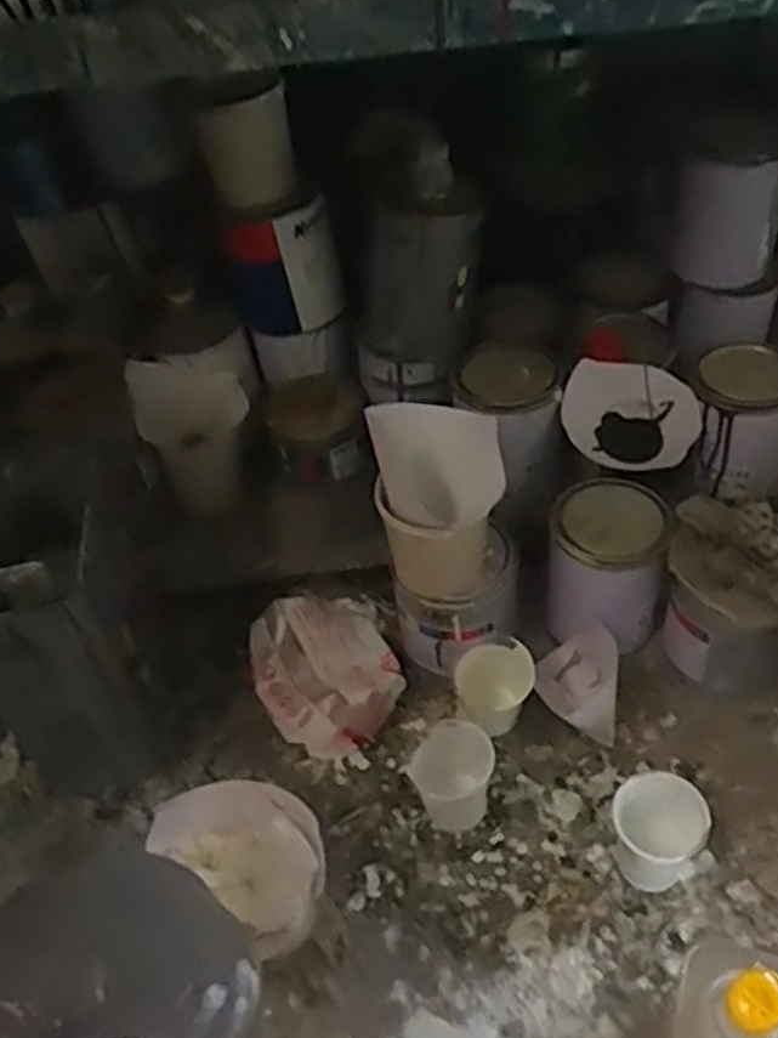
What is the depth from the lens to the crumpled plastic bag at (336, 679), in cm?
82.9
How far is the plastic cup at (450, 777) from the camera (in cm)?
75.1
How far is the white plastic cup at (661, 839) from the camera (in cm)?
71.5
